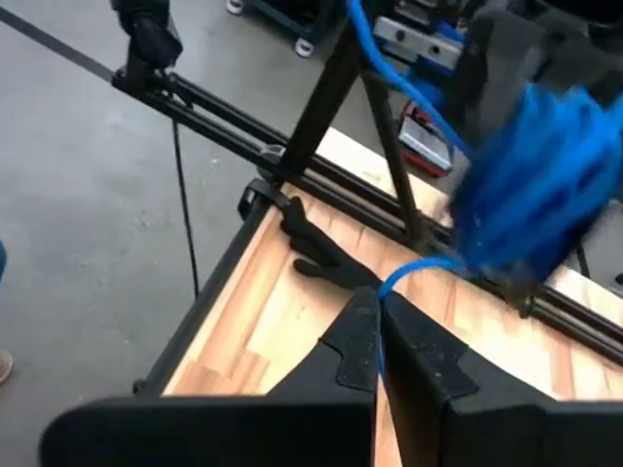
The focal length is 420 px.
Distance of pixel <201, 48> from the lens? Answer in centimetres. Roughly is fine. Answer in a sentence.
Pixel <201, 48> is at a depth of 203 centimeters.
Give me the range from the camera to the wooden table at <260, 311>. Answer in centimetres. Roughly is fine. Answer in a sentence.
From the lens, the wooden table at <260, 311> is about 50 centimeters away.
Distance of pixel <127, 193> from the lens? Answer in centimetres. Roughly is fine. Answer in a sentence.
In camera coordinates, pixel <127, 193> has a depth of 142 centimeters.
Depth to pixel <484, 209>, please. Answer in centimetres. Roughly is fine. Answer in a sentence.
Pixel <484, 209> lies at roughly 10 centimeters from the camera.
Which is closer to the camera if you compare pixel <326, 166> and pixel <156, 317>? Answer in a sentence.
Comparing how far pixel <326, 166> and pixel <156, 317> are from the camera, the nearer is pixel <326, 166>.
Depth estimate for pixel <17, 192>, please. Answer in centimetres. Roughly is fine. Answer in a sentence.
The estimated depth of pixel <17, 192> from the camera is 128 centimeters.
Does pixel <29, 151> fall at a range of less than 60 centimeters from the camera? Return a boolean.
False
